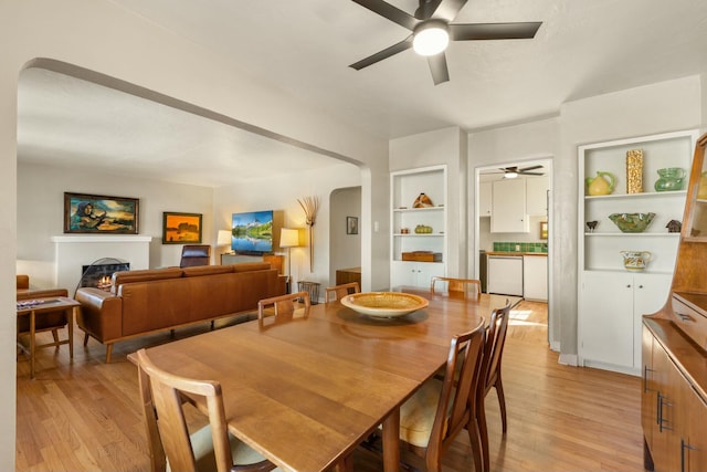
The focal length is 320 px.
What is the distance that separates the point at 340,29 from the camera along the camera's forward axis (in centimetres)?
200

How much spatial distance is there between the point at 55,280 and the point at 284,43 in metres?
6.34

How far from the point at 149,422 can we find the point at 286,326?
0.66 metres

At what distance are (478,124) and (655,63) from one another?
4.98 feet

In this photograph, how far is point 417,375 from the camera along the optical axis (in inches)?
42.5

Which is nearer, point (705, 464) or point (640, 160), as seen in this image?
point (705, 464)

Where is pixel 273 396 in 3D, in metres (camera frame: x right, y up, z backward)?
(-0.23, -0.47, -0.94)

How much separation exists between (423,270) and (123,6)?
3616 mm

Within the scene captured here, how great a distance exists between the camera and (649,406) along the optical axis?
4.95 ft

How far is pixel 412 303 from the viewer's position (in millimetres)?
1996

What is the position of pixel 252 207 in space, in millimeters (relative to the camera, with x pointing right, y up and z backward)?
(-2280, 648, -7203)

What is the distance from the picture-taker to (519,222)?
613 centimetres

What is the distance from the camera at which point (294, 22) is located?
1.94 m

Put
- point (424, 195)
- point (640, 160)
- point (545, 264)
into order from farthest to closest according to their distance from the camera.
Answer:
point (545, 264), point (424, 195), point (640, 160)

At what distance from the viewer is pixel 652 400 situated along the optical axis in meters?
1.45

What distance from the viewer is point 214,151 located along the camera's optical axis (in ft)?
15.8

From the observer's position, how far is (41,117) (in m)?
3.45

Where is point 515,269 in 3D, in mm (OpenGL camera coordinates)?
(3017, -618, -5953)

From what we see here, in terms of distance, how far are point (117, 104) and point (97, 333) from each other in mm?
2240

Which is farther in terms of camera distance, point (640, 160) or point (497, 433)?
point (640, 160)

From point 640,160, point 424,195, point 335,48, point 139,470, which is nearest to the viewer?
point 139,470

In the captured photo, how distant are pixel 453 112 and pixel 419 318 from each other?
240cm

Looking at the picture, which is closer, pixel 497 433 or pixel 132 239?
pixel 497 433
